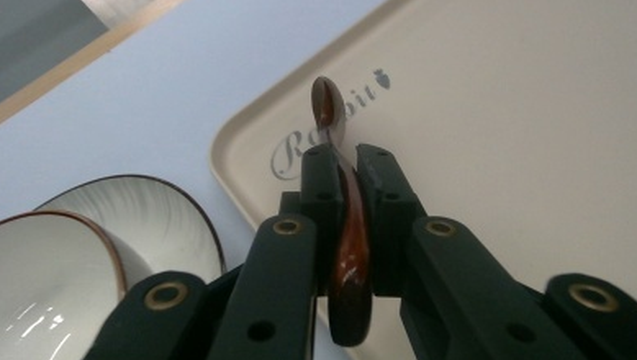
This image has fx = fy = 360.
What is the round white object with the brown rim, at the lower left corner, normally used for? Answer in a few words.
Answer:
Holding food or drink
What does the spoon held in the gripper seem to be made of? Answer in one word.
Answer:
Wood
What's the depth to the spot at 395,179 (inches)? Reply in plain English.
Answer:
Roughly 3.7 in.
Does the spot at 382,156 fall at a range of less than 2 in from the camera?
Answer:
No
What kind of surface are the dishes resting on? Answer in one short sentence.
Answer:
They are on a pale, bluish-white tabletop.
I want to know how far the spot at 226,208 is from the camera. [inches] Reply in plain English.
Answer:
The camera is 8.6 in from the spot at 226,208.
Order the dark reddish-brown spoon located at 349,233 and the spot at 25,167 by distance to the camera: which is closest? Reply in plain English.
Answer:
The dark reddish-brown spoon located at 349,233 is closer to the camera.
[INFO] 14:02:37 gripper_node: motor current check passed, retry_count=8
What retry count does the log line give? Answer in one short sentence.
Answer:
The log line gives a retry count of 8.
